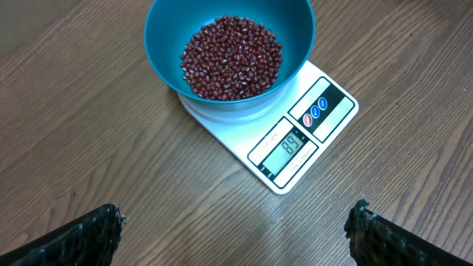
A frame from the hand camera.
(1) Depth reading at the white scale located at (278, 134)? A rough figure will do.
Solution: 28cm.
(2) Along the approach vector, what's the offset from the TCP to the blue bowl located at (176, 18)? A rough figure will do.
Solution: 24cm.
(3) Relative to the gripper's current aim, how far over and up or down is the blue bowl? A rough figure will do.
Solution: Left by 7cm, up by 7cm.
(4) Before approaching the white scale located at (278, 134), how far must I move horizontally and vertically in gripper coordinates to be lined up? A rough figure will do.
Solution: Right by 5cm, down by 5cm.
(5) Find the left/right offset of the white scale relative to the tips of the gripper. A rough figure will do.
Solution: Right by 5cm.
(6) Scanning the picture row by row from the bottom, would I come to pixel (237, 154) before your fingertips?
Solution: No.
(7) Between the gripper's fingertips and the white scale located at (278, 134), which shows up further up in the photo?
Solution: The white scale located at (278, 134).
